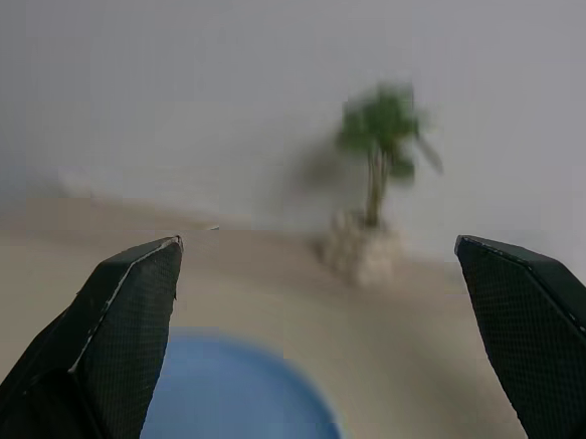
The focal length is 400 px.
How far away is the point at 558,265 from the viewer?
7.6cm

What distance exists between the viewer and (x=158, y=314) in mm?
84

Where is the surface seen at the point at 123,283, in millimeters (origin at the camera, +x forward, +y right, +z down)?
(69, -30, 11)

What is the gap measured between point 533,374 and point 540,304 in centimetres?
1.3

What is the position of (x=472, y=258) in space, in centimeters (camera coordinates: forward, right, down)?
(9.7, 4.3, 0.9)

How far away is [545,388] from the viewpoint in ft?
0.23

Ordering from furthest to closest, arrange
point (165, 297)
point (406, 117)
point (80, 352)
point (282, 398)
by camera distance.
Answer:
point (406, 117) → point (282, 398) → point (165, 297) → point (80, 352)

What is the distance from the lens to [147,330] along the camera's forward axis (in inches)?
3.07

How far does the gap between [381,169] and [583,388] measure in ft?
1.70

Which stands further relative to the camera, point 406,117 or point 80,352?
point 406,117

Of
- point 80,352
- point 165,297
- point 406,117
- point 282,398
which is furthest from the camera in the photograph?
point 406,117

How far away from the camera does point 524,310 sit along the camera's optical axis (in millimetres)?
75

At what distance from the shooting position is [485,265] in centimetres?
9.0

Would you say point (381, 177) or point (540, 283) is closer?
point (540, 283)

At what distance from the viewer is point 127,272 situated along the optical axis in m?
0.07

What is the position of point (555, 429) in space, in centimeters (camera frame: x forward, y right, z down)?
(6.7, 4.4, 3.5)

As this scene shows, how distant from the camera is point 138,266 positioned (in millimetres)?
75

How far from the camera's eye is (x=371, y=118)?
20.72 inches

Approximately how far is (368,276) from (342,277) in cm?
4.1

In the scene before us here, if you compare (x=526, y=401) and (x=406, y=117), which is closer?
(x=526, y=401)
